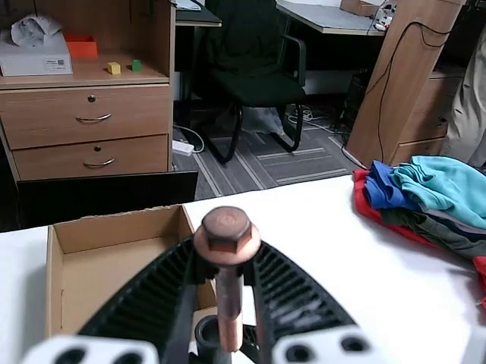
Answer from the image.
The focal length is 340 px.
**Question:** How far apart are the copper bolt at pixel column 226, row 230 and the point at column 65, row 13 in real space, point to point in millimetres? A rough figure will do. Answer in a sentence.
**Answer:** From the copper bolt at pixel column 226, row 230 to the point at column 65, row 13 it is 1417 millimetres.

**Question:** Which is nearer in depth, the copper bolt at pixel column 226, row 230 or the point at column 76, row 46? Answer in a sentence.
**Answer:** Depth-wise, of the copper bolt at pixel column 226, row 230 and the point at column 76, row 46, the nearer is the copper bolt at pixel column 226, row 230.

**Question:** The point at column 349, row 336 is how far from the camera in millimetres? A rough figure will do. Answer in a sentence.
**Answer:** The point at column 349, row 336 is at a depth of 77 millimetres.

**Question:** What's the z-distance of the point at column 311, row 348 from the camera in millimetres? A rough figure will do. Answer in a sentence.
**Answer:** The point at column 311, row 348 has a depth from the camera of 74 millimetres.

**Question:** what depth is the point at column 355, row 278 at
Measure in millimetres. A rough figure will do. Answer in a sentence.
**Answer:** The range from the camera to the point at column 355, row 278 is 455 millimetres.

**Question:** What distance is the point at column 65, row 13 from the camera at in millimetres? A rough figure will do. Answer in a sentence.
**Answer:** The distance from the camera to the point at column 65, row 13 is 1224 millimetres.

